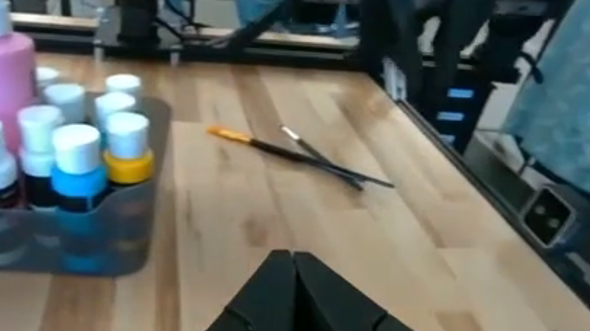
Q: Pixel x=365, y=288 is how far from the camera? Report lengths in cm.
A: 35.4 cm
Q: Pixel x=538, y=158 is how far from the camera? Report lengths in cm.
A: 243.3 cm
Q: Pixel x=74, y=195 is how far from the camera? Report lengths in cm.
A: 27.7 cm
